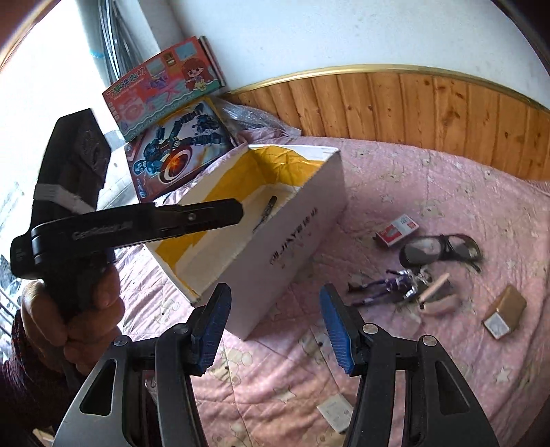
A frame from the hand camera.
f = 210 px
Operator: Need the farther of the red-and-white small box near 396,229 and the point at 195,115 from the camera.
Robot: The point at 195,115.
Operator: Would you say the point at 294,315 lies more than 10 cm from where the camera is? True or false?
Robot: True.
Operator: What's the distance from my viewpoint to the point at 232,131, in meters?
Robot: 0.737 m.
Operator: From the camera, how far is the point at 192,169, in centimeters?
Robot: 70.5 cm.
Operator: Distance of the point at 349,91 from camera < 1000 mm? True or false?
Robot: True.
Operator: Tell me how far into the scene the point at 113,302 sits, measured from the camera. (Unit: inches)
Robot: 4.3 in.
